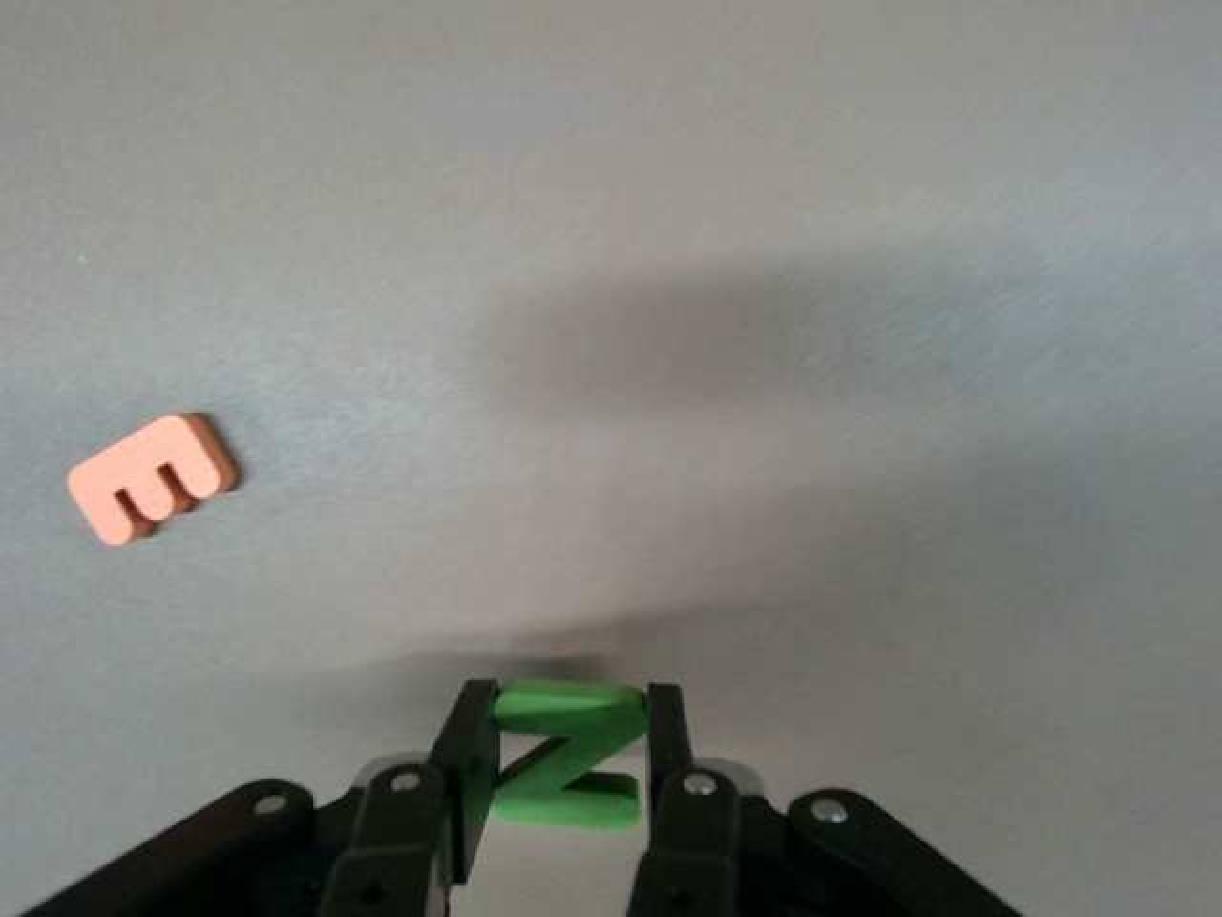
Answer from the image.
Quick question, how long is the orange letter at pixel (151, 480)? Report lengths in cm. I'd say 3.4 cm.
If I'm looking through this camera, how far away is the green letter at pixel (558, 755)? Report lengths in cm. I'd estimate 15.2 cm.
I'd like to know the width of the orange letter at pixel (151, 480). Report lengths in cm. 2.0 cm or so.
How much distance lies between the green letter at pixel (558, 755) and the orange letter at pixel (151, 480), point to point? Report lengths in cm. ~10.9 cm
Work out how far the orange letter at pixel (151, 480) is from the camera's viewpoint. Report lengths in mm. 165 mm or so.
